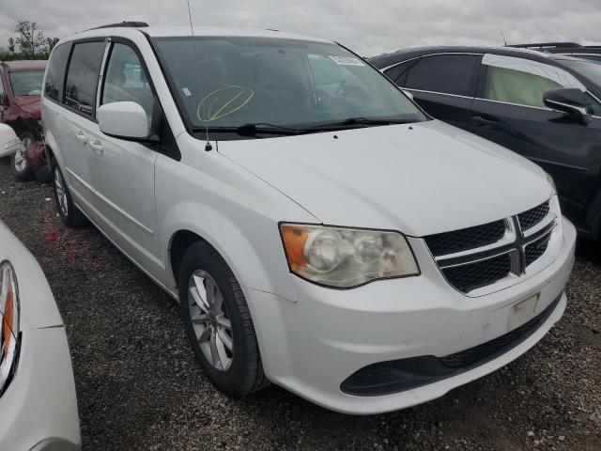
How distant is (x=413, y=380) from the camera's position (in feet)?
5.73

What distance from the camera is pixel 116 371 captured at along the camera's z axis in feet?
8.10

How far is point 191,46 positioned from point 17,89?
5663 mm

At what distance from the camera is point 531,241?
1969 mm

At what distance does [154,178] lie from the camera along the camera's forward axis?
236 centimetres

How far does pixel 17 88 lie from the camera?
705cm

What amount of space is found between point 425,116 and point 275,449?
2.06 m

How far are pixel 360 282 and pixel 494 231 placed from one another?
0.60 m

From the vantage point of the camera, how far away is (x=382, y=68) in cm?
483

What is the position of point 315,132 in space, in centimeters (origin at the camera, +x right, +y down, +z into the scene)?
(7, -45, 235)

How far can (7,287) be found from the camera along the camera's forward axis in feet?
4.89

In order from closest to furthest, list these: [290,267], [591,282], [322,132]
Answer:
[290,267], [322,132], [591,282]

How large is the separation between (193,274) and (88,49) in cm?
224

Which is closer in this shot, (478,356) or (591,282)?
(478,356)

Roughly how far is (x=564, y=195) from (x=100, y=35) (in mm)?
3437

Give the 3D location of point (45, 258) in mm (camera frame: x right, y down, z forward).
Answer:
(-2021, 264, 3865)

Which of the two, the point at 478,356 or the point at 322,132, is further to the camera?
the point at 322,132

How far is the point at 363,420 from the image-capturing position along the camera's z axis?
83.4 inches

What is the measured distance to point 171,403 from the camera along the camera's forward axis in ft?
7.32

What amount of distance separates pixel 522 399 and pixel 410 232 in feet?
3.70

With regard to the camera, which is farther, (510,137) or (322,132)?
(510,137)

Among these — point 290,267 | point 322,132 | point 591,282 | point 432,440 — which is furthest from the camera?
point 591,282

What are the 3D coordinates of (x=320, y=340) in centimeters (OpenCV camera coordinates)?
(7, 39, 165)
